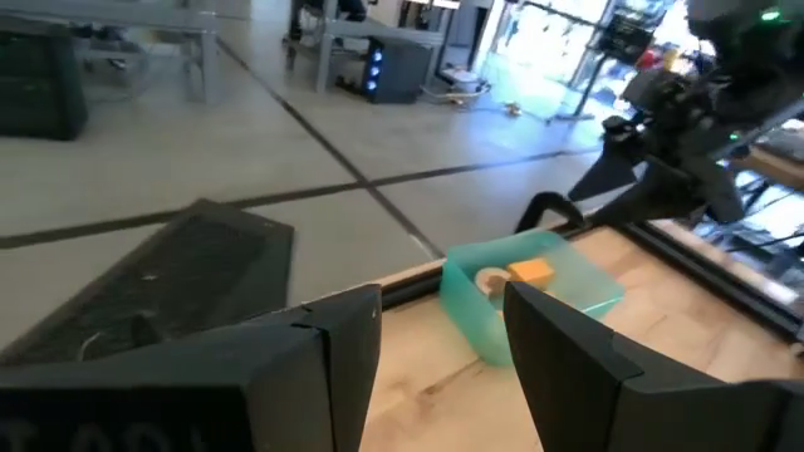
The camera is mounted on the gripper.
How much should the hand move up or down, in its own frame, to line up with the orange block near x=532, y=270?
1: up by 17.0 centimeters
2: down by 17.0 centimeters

2

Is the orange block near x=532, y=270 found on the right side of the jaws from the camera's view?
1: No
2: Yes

2

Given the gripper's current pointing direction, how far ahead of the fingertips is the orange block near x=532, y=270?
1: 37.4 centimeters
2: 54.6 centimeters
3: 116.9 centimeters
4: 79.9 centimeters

1

